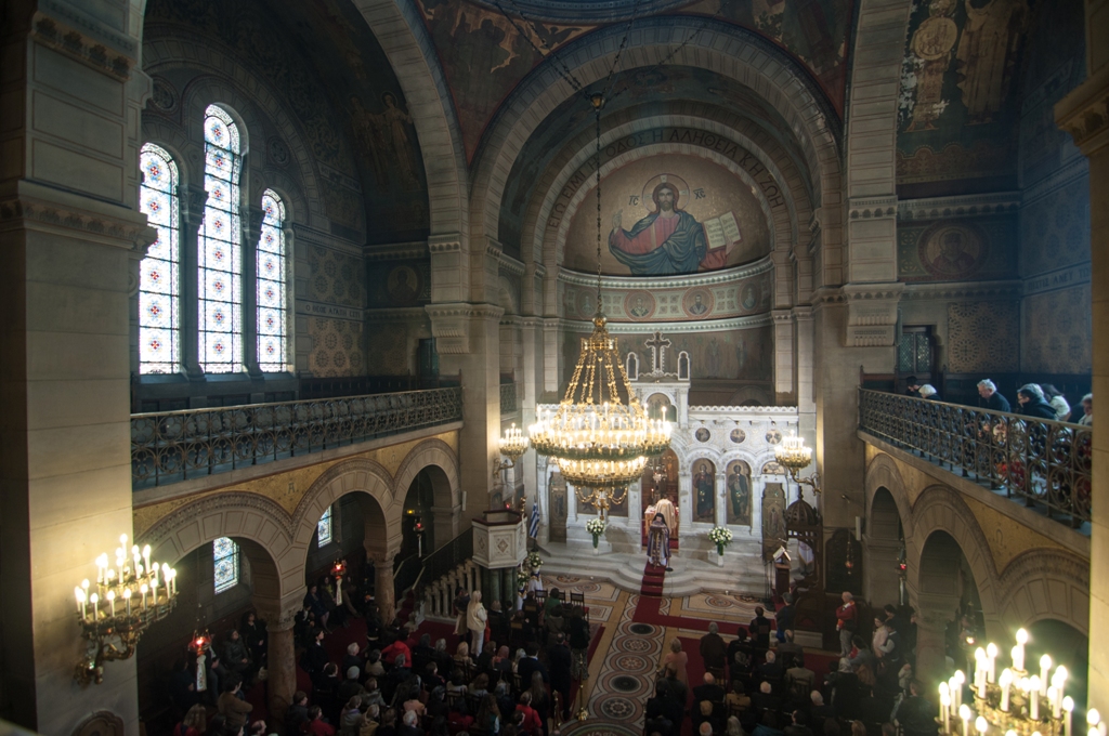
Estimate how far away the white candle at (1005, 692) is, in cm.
336.9
